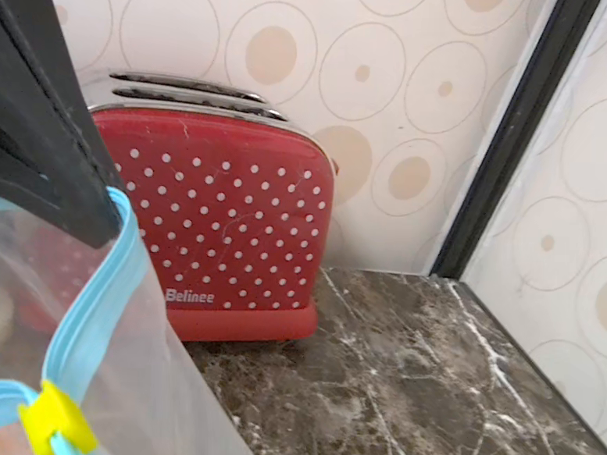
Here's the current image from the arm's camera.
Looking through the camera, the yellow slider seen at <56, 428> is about 8.8 centimeters away.
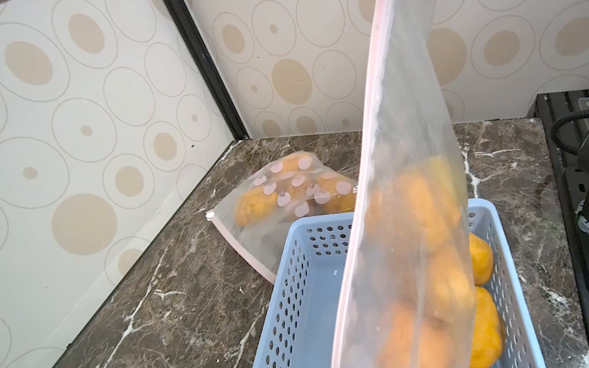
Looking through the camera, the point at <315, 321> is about 39.3 centimeters away.
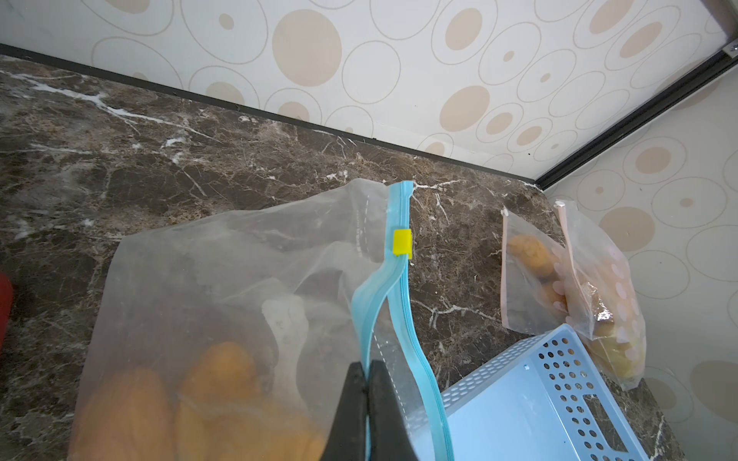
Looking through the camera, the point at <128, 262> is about 26.1 centimeters away.
